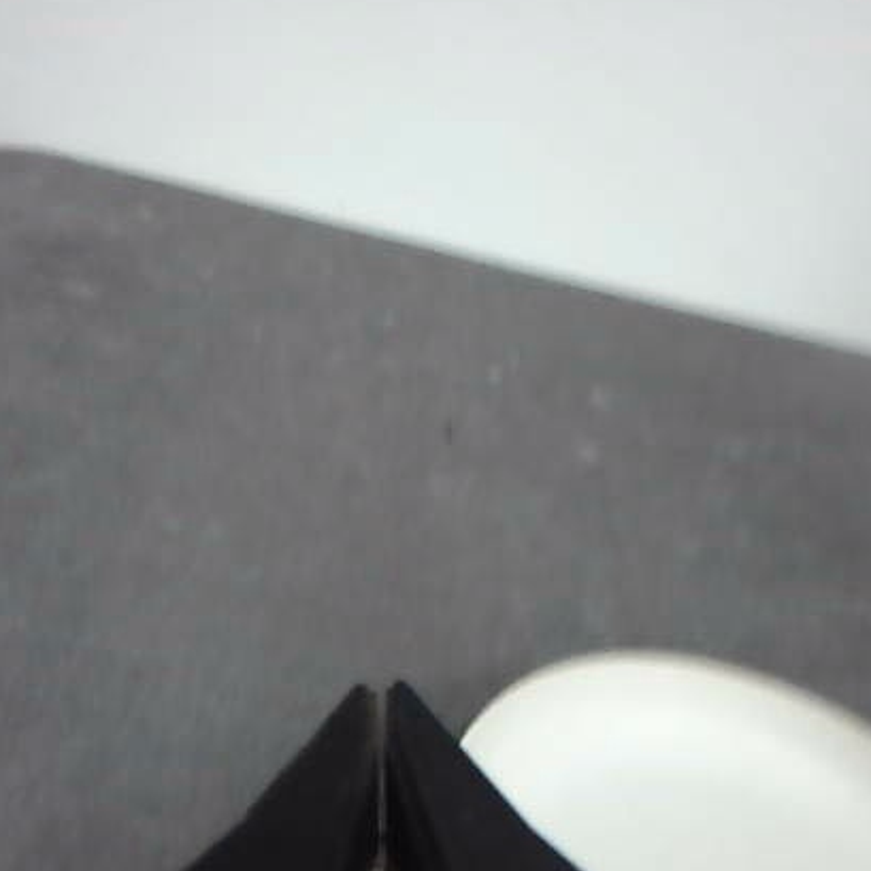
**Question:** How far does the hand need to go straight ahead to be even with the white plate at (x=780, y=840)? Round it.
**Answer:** 16 cm

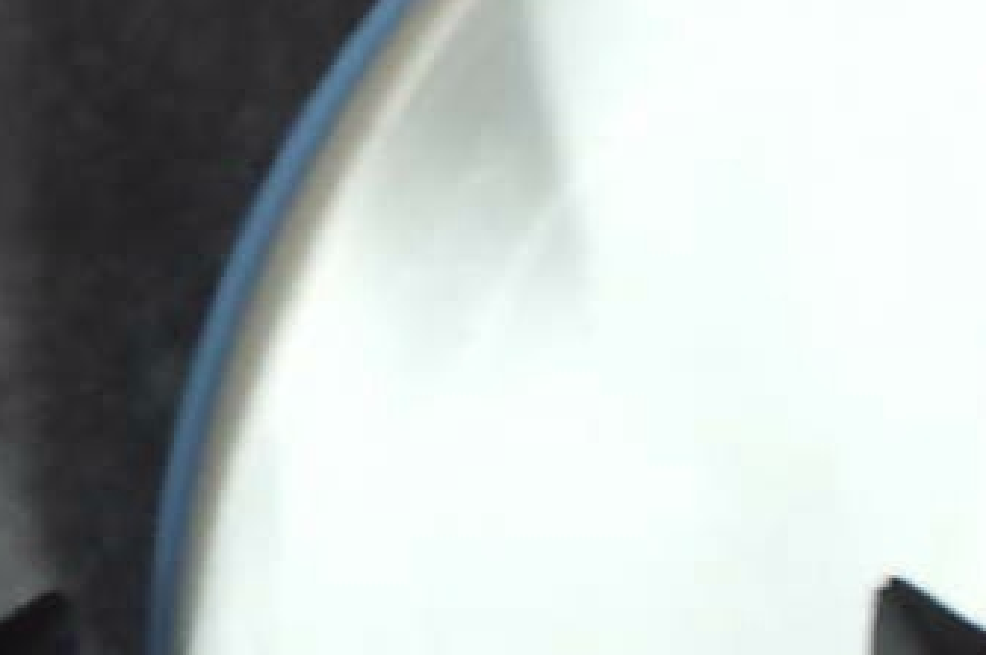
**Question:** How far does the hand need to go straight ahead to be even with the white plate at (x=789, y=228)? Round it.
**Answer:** 8 cm

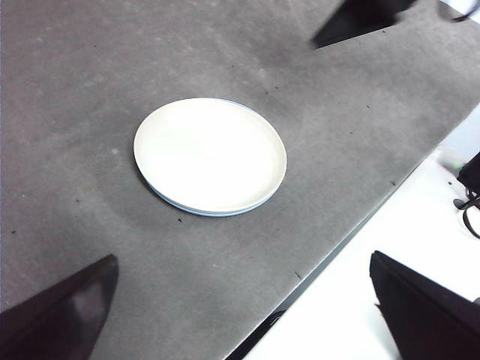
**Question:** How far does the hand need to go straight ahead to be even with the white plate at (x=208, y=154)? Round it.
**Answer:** 36 cm

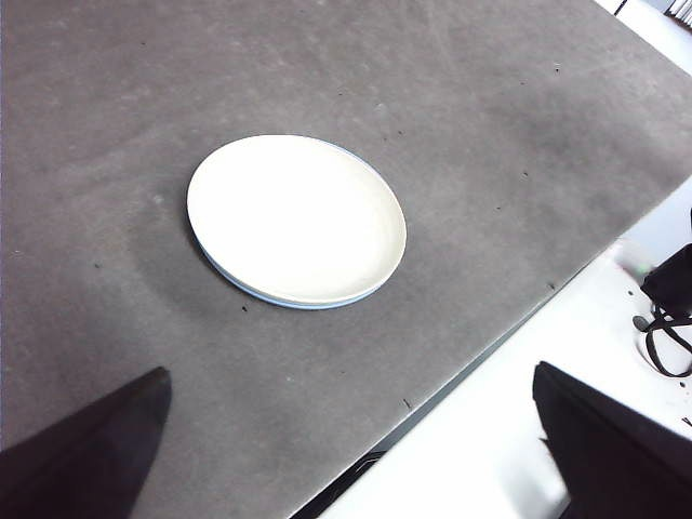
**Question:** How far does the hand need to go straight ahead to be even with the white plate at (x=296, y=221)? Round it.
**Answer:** 35 cm

